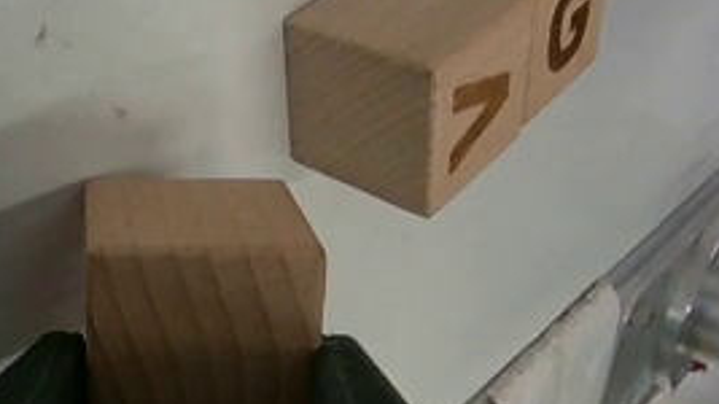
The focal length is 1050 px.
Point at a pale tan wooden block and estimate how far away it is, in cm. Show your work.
Pixel: (203, 267)
Edge pixels: (87, 319), (321, 319)
Size in the image = 321 - 87 = 234 px
True size ≈ 3.1 cm
Depth = focal length × true size / size in the image = 1050 × 3.1 / 234 = 13.9 cm
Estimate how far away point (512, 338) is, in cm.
33.0
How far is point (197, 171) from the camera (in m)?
0.172
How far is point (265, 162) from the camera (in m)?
0.186
